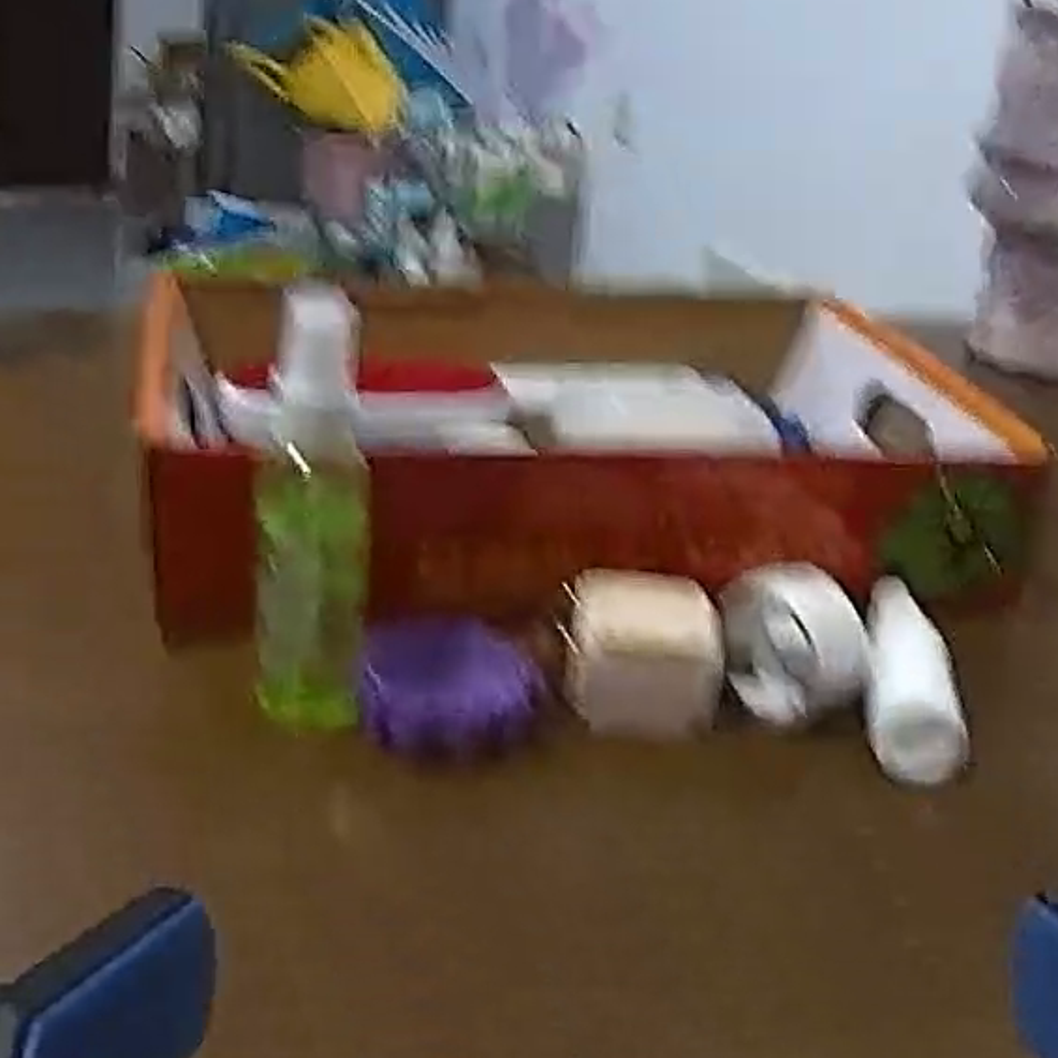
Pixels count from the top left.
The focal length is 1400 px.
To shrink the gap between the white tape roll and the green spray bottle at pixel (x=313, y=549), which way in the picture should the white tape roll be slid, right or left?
left

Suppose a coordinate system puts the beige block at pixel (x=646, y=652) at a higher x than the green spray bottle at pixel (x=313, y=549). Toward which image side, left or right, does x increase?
right

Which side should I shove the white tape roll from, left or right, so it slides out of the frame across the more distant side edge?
right

